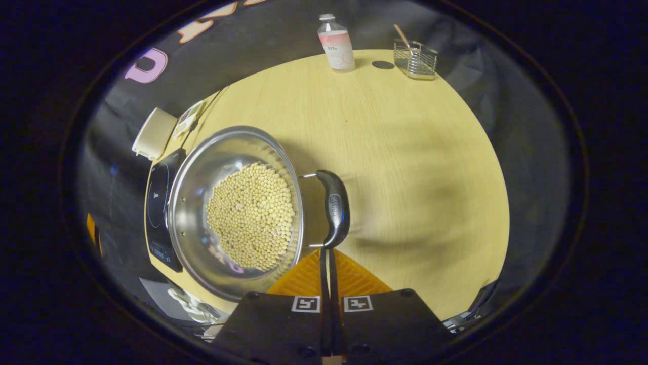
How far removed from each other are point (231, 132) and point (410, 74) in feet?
1.170

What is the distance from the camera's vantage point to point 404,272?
160 mm

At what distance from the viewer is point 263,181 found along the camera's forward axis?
0.233m

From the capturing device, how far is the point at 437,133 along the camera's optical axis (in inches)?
7.70

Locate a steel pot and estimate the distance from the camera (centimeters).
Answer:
(236,213), 23.3 centimeters

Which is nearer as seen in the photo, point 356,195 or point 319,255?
point 319,255

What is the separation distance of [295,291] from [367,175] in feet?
0.564

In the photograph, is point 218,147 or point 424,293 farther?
point 218,147

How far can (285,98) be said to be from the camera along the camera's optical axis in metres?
0.292

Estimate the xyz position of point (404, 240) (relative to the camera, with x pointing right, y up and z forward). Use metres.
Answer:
(0.098, -0.074, 0.173)

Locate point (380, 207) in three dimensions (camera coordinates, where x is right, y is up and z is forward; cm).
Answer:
(7.0, -2.9, 19.1)

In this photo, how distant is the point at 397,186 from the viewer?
0.193m

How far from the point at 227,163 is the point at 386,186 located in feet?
0.835

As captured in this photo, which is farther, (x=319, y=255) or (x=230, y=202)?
(x=230, y=202)

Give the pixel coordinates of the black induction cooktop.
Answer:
[159,202]

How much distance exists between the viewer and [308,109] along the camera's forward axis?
26.4 centimetres

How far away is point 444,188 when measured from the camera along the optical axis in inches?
6.90

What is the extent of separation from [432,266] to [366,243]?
0.102 meters

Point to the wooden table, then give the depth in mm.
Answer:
(404,152), 202 mm

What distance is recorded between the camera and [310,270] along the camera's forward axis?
4.00 inches
